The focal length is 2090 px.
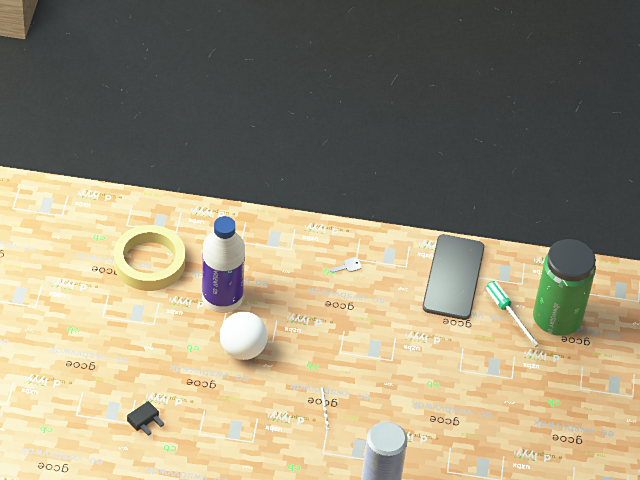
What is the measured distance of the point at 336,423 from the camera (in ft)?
9.438

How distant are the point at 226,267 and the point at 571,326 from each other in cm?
50.0

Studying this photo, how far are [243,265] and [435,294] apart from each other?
0.290 metres

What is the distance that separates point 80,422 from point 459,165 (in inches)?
56.44

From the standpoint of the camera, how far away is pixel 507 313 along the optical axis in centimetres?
301.3

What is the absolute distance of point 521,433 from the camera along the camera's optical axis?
9.460ft

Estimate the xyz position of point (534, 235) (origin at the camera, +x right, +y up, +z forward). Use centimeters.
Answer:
(41.0, 0.9, 399.4)

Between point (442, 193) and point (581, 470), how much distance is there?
1.269 metres

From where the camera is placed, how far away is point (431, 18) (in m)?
4.346

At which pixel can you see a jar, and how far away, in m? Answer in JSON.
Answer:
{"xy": [564, 287], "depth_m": 2.900}

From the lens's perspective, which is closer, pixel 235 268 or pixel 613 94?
pixel 235 268

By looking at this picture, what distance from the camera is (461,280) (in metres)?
3.036

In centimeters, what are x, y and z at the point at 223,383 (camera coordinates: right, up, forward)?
(-13.4, -20.0, 290.8)

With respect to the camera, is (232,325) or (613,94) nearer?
(232,325)

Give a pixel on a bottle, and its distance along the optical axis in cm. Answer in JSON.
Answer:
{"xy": [223, 267], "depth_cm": 290.3}

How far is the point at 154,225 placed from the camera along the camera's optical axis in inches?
119.99

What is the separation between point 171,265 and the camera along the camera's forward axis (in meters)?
3.003

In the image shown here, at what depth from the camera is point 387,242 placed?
3.083 meters
